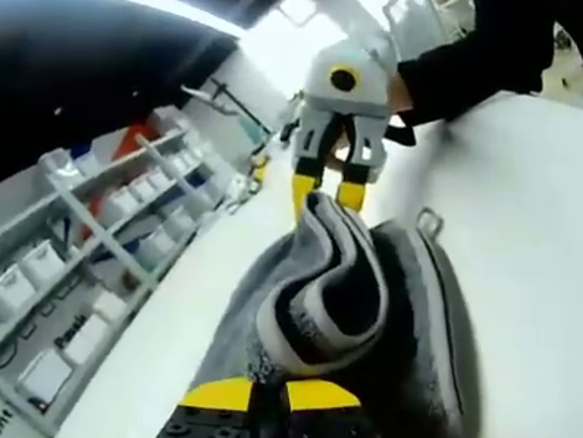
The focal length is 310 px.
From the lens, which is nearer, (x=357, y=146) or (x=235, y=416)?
(x=235, y=416)

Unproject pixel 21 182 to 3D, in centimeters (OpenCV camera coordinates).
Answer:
(-288.1, -45.3, 241.7)

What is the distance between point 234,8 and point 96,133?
3.04 meters

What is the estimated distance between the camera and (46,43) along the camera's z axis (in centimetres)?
177.7

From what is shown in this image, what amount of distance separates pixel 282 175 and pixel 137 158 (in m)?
3.00

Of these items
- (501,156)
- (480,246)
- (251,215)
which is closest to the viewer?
(480,246)

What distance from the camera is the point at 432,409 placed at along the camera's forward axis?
4.32 inches

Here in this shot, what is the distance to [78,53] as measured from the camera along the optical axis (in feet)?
7.53

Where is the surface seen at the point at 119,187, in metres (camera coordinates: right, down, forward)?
(-2.253, -0.449, 3.673)

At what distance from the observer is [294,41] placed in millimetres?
5226

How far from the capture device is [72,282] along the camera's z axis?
241.0cm

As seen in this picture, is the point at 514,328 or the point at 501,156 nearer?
the point at 514,328

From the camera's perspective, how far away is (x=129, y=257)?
2389mm

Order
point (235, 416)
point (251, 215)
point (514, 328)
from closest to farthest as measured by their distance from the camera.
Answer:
point (235, 416), point (514, 328), point (251, 215)

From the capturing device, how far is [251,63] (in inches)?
219.42

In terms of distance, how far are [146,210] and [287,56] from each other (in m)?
3.85

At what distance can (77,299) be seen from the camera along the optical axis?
7.739 ft

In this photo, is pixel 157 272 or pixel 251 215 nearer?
pixel 251 215

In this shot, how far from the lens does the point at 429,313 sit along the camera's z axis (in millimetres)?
144

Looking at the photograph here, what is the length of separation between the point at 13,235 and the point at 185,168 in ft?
8.18

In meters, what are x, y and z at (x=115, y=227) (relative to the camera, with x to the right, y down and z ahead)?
(-1.571, 0.054, 2.483)

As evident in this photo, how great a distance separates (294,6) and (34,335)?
20.561 ft

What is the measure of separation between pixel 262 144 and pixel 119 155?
2.85m
